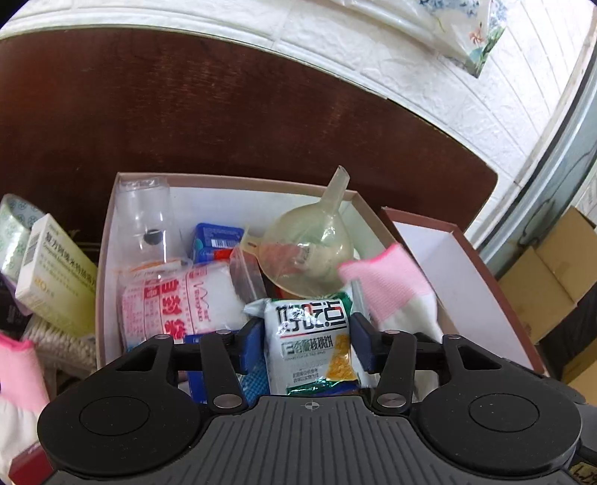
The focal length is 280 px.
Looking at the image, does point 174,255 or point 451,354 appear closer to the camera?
point 451,354

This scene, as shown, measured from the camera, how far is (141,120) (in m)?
0.19

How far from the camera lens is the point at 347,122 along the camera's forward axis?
0.27 metres

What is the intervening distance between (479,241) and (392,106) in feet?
2.03

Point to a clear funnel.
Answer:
(313, 246)

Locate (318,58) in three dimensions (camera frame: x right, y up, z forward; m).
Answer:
(0.010, 0.198, 0.234)

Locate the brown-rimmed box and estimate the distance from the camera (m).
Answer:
[106,261], 0.143 m

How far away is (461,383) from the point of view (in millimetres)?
61

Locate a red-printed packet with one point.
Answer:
[168,306]

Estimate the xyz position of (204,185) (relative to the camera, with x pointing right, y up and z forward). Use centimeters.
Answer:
(-9.6, 6.2, 23.9)

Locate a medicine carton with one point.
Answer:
(52, 269)

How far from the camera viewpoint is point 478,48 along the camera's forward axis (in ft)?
0.67

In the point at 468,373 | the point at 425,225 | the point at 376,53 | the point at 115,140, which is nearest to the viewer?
the point at 468,373

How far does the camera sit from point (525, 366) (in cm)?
28.4

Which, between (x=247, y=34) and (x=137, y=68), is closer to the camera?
(x=137, y=68)

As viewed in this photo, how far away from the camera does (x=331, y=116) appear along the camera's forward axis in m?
0.26

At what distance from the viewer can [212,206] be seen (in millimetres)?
258

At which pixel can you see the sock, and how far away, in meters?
(388, 287), 0.206 meters

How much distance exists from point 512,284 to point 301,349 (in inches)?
50.85

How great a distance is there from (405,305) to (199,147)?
0.735 ft

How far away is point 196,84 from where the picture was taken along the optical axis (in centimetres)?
18.9

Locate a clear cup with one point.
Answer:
(146,213)

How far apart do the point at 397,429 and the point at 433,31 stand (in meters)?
0.34
